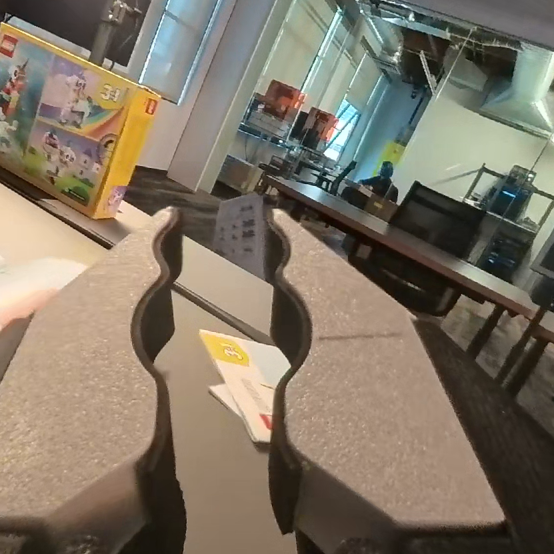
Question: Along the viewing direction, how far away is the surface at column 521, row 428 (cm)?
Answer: Maybe 8 centimetres.

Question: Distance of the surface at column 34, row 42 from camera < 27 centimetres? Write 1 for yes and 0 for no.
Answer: 0

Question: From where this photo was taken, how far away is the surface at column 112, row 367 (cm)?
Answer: The surface at column 112, row 367 sits about 8 centimetres away.

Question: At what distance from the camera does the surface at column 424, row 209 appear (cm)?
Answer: It's 325 centimetres away.

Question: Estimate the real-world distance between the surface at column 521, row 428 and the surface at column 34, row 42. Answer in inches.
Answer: 24 inches

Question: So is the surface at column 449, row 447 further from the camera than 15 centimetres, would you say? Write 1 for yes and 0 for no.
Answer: 0

